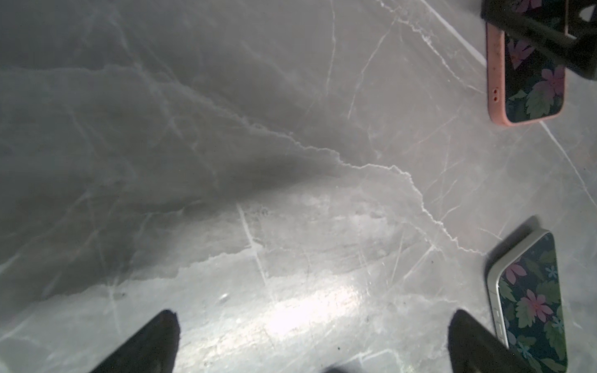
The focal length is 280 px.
I need to know: is pixel (332, 167) over 3 inches from the camera?

Yep.

How far does the camera sit from pixel (463, 130)? I need it in inches. Round it. Digits only.

7

I'd like the distance from the camera to pixel (325, 29). I need it in inches. Round it. Digits only.

5

What is the range offset of pixel (577, 355) behind pixel (482, 253)? I need it in inches. Round it. Digits only.

3

Please determine how far apart pixel (325, 29) and pixel (577, 355) are. I need it in inches. Round it. Digits only.

15

